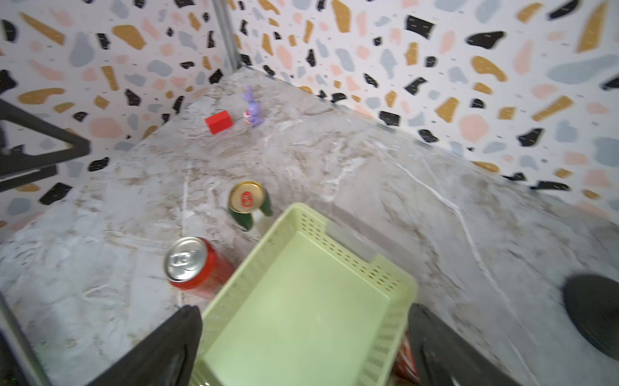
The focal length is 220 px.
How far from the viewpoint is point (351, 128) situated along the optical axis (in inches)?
21.95

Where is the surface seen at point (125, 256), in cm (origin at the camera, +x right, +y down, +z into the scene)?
(-34.0, 10.9, 39.3)

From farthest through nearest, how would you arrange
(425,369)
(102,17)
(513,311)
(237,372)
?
(102,17)
(513,311)
(237,372)
(425,369)

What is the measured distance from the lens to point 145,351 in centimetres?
6.6

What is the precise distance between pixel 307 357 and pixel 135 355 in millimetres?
310

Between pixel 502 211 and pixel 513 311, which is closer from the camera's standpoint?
pixel 513 311

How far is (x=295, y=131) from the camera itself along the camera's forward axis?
0.552 m

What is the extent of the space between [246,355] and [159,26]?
66.5 centimetres

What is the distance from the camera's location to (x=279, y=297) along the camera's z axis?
1.164 feet

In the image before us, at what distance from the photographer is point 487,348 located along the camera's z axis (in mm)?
325

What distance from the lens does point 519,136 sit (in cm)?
42.9

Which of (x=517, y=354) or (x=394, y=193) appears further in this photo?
(x=394, y=193)

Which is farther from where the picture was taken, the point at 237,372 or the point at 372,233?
the point at 372,233

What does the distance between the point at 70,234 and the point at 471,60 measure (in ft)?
2.674

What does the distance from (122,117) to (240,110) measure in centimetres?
28.2

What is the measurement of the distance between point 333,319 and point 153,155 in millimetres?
520

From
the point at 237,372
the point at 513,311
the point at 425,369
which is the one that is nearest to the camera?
the point at 425,369

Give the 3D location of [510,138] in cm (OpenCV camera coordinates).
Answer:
(39.5, -10.0, 43.7)

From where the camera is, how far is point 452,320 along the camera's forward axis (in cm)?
34.2

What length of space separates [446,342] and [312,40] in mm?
613

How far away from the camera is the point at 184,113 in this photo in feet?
1.931

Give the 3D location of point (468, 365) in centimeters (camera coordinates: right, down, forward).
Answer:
(4.6, 4.7, 6.5)

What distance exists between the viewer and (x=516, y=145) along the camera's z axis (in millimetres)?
440
